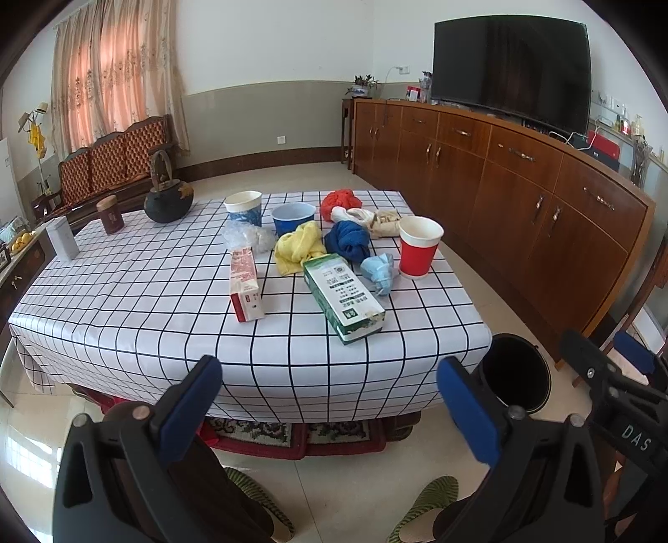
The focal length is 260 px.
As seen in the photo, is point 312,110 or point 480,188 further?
point 312,110

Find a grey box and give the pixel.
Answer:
[63,239]

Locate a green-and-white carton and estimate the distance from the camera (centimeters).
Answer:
(342,298), 30.3 centimeters

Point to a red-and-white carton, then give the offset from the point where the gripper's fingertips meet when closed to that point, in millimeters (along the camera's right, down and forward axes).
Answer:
(244,284), offset (-100, -35, 175)

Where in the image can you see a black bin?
(517, 378)

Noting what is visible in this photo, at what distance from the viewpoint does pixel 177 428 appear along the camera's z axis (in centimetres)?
6.5

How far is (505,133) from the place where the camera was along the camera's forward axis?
732mm

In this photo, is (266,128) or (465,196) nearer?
(465,196)

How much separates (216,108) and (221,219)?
7.650ft

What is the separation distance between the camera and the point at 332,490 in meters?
0.486

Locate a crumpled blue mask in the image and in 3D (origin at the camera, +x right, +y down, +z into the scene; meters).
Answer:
(378,273), at (0.074, -0.016, 0.349)

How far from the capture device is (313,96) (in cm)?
217.0

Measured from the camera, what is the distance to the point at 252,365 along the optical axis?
28.7 cm

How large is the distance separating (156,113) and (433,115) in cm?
255.8

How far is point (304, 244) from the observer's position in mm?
387

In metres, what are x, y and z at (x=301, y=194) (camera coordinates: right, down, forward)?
(-0.067, -0.250, 0.675)

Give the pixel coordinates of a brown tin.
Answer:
(110, 215)

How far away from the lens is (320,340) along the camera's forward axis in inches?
11.85

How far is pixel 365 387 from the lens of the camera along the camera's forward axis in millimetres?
322

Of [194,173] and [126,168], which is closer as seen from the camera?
[126,168]

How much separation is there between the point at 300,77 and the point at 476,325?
282.7 cm

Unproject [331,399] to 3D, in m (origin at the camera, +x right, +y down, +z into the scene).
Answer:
(0.009, 0.165, 0.344)

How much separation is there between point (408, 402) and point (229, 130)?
110.40 inches
